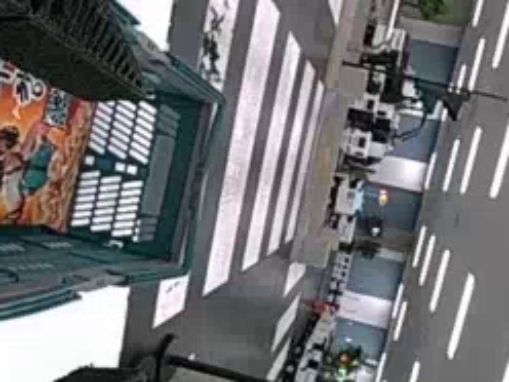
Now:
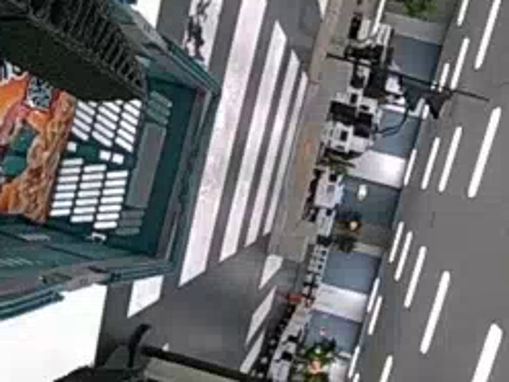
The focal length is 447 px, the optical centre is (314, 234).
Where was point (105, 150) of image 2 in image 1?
[120, 163]
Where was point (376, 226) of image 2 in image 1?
[399, 231]
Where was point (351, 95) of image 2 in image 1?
[368, 101]
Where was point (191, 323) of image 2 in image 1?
[216, 332]
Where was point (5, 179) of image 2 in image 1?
[28, 192]
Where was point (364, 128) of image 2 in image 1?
[382, 134]
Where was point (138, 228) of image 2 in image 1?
[153, 235]
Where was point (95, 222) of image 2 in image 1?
[112, 230]
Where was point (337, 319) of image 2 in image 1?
[363, 326]
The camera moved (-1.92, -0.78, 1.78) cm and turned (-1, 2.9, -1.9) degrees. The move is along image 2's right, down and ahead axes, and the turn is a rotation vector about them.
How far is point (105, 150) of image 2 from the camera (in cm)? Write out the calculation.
In image 1: (120, 163)
Lens distortion: small
Without the rotation = (120, 163) rotated by (1, -2.9, 1.9) degrees = (95, 146)
Disparity in x = 95 − 105 = -10 px
Pixels from centre = 95 − 314 = -219 px
Depth = (focal length × move right − pixels from centre × move ahead) ÷ disparity = (447 × (-1.92) − (-219) × 1.78) ÷ (-10) = (-858.24 − (-389.82)) ÷ (-10) = -468.42 ÷ (-10) = 46.8 cm
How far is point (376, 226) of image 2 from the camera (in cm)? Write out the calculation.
In image 1: (399, 231)
Lens distortion: small
Without the rotation = (399, 231) rotated by (1, -2.9, 1.9) degrees = (376, 226)
Disparity in x = 376 − 376 = 0 px, too small to triangulate
Estimated depth ≈ 1520.6 cm
